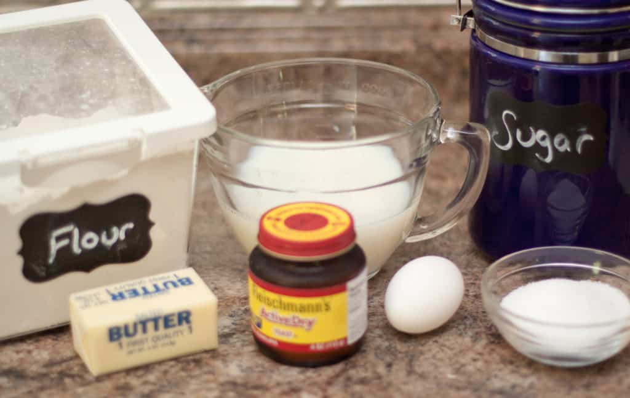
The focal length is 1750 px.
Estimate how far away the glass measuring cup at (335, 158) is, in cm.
104.3
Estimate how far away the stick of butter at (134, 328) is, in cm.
97.5
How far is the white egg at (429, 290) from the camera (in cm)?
99.4
